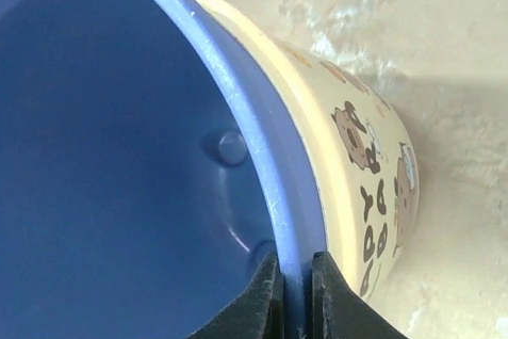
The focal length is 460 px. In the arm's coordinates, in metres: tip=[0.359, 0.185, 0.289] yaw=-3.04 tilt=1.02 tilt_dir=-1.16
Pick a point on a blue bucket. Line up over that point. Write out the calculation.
Blue bucket: pixel (74, 150)
Spot straight below the gripper: (441, 245)
Gap right in the picture ≈ -0.164 m
Gap up in the picture ≈ 0.056 m
Picture right, in the arm's axes = (cos(yaw), sin(yaw)) = (cos(-3.04), sin(-3.04)) = (-0.995, -0.101)
Picture up, in the arm's axes = (-sin(yaw), cos(yaw)) = (0.101, -0.995)
Move = gap right * picture right + gap up * picture up = -0.164 * (-0.995, -0.101) + 0.056 * (0.101, -0.995) = (0.169, -0.039) m
Target = tip + move = (0.359, 0.185) + (0.169, -0.039) = (0.528, 0.146) m
Distance to move = sqrt(0.169^2 + (-0.039)^2) = 0.173 m
Lined up to begin with (within 0.02 m)? 0.173 >= 0.02, so no
